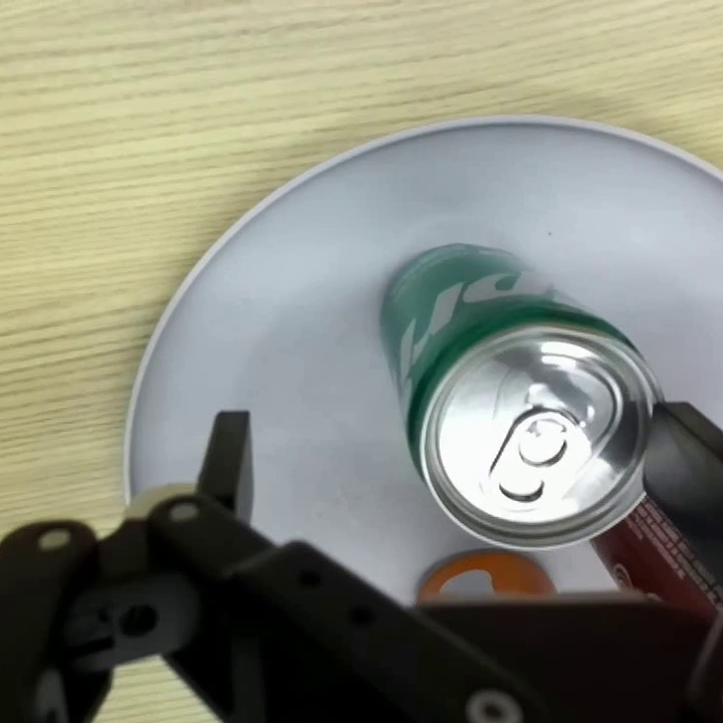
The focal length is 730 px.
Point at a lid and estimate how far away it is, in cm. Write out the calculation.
Pixel: (533, 433)
Edge pixels: (426, 416), (642, 453)
Span in the image = √((642 − 426)² + (453 − 416)²) = 219 px
Physical span ≈ 4.9 cm
Depth = focal length × physical span ÷ span in the image = 730 × 4.9 ÷ 219 = 16.3 cm
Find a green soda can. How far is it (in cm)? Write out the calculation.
Pixel: (525, 383)
Edge pixels: (404, 421), (643, 360)
Span in the image = √((643 − 404)² + (421 − 360)²) = 247 px
Physical span ≈ 5.2 cm
Depth = focal length × physical span ÷ span in the image = 730 × 5.2 ÷ 247 = 15.4 cm
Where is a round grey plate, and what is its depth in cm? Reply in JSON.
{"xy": [646, 232], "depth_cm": 24.8}
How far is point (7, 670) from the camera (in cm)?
8.1
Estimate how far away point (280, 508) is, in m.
0.29
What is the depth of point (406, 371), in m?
0.18
